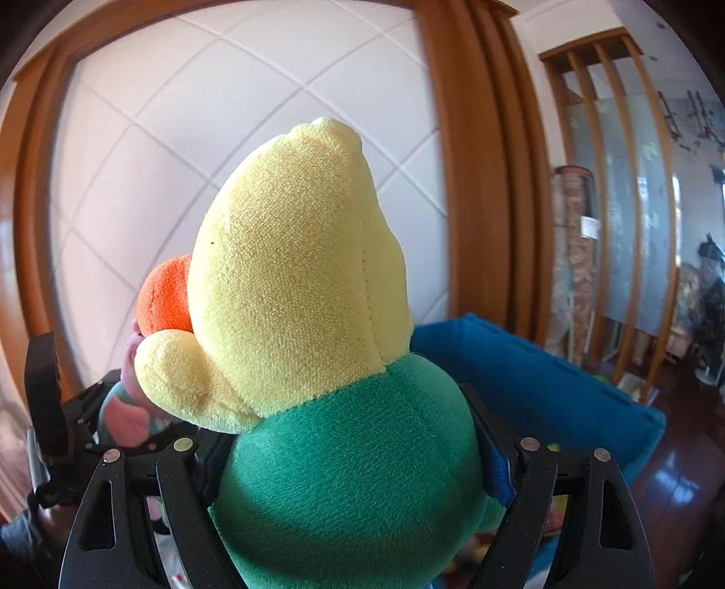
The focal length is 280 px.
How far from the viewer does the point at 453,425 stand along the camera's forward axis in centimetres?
7.5

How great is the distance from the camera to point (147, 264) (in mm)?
687

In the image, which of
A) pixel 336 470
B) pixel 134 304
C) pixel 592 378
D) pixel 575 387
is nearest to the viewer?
pixel 336 470

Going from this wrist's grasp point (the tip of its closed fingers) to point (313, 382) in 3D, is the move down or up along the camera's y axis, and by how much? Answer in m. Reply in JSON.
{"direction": "up", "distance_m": 0.017}

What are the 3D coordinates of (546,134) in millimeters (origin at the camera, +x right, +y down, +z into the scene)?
(954, -880, 957)

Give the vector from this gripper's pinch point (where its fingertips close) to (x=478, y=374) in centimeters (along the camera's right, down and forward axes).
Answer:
(30.2, 12.6, 50.8)

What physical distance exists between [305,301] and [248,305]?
0.048ft

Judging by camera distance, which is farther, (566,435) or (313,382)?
(566,435)

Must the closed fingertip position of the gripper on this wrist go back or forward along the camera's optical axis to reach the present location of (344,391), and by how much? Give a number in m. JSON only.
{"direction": "back", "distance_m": 0.058}

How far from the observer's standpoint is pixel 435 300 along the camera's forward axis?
3.211ft

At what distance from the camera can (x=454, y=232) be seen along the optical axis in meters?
0.819

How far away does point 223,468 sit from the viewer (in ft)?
0.229

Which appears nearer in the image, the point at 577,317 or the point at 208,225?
the point at 208,225

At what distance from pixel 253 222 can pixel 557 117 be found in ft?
5.783

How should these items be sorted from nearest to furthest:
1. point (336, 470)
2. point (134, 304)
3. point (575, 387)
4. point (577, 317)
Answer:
point (336, 470), point (575, 387), point (134, 304), point (577, 317)

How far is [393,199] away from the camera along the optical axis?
2.783ft

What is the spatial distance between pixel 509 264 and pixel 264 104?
965mm

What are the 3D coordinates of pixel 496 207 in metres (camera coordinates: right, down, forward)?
(0.456, -0.330, 0.788)

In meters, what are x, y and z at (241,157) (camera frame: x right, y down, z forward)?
(-0.342, -0.449, 0.694)

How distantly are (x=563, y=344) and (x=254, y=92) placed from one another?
1573 mm

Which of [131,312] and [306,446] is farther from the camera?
[131,312]

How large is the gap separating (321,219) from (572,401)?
0.519 metres

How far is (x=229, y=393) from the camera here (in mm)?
71

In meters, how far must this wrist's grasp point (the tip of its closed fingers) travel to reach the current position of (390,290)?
0.062

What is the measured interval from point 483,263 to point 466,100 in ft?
1.888

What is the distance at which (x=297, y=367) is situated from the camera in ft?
0.228

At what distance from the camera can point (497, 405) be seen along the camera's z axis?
1.845ft
